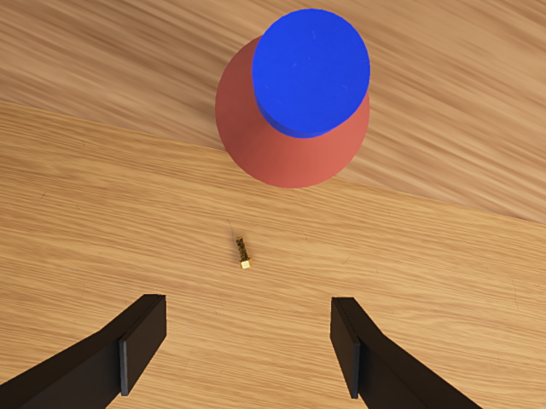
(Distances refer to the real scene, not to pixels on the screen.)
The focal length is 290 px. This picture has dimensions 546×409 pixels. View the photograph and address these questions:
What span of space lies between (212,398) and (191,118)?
23.2 cm

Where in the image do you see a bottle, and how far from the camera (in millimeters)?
(299, 99), 73 millimeters

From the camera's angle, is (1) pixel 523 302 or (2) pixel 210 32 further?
(1) pixel 523 302

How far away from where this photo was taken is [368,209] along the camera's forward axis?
0.232 m

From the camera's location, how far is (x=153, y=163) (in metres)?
0.222

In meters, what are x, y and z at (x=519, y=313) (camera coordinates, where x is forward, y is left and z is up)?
(0.246, -0.210, -0.093)

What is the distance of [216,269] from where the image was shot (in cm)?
23.3

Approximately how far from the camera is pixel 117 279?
231 millimetres

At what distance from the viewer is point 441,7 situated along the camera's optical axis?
21.8 centimetres

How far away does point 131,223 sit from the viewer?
0.227 meters

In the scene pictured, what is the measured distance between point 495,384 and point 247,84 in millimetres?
324

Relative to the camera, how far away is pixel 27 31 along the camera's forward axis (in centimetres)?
21.0

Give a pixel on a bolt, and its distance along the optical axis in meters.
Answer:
(243, 254), 0.225 meters

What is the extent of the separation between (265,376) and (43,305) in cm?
19.0

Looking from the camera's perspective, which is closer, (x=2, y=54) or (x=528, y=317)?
(x=2, y=54)

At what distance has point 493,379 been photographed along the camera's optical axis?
0.252 meters

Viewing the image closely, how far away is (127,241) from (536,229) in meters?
0.332

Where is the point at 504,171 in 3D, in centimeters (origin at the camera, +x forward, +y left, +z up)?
(23.3, -18.7, 2.7)
